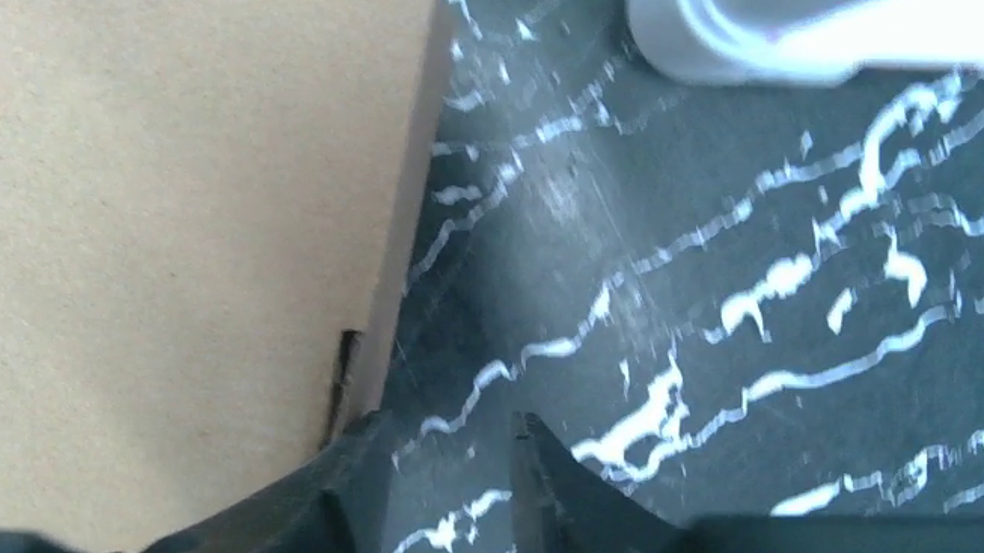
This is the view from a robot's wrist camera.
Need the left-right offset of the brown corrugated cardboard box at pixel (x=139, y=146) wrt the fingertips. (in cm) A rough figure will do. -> left: 8 centimetres
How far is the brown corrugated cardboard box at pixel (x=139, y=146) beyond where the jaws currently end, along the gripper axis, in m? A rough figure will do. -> approximately 0.06 metres
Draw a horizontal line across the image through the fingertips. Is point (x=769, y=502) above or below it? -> below
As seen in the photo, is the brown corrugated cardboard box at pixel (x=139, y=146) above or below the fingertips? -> above
